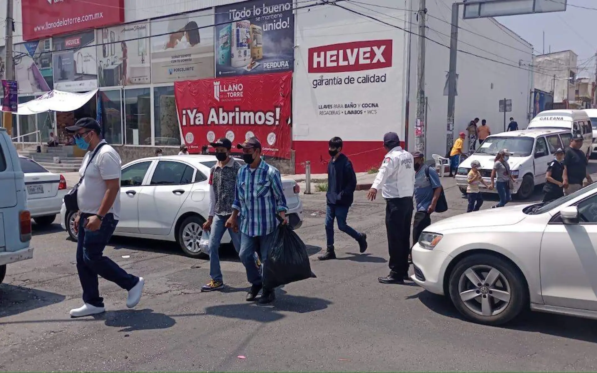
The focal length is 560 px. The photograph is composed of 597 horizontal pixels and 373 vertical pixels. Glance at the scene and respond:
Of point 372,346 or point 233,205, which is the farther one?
point 233,205

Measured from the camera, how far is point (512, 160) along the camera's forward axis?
14.8 m

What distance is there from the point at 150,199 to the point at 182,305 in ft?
9.73

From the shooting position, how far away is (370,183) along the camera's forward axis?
706 inches

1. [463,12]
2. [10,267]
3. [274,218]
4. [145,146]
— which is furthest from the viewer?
[145,146]

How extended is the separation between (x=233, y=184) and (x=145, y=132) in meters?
22.7

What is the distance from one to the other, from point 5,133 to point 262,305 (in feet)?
11.7

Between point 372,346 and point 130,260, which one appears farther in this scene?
point 130,260

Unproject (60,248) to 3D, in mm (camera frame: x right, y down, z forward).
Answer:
(-3963, 1025, 9328)

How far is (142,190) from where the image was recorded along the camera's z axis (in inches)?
344

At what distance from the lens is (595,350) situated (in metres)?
4.65

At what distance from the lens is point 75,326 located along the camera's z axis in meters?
5.37

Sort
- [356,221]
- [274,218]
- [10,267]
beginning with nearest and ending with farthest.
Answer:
[274,218]
[10,267]
[356,221]

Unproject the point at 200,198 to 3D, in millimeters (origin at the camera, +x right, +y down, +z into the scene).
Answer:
(-1417, 177, 8086)

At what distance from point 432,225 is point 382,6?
16.1 m

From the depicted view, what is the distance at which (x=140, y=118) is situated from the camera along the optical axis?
92.0 feet

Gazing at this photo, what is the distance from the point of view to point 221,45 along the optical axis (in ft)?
79.4

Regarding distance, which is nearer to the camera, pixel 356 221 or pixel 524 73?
pixel 356 221

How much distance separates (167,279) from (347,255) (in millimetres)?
2793

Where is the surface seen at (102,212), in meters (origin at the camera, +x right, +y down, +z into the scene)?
(-1.82, 0.24, 5.20)

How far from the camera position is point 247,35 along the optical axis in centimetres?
2334

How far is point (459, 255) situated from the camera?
542 cm

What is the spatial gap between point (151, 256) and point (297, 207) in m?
2.36
